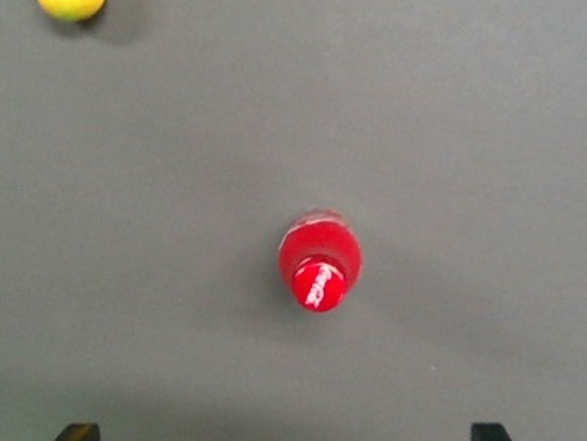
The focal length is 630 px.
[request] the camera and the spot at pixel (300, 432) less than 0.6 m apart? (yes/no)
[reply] yes
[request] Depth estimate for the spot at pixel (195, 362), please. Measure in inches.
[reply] About 19.8 in from the camera.
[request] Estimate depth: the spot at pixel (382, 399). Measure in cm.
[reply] The spot at pixel (382, 399) sits about 50.2 cm away.
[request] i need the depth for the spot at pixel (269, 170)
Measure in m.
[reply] The spot at pixel (269, 170) sits about 0.487 m away.
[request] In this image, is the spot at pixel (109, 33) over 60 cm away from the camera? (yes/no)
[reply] no
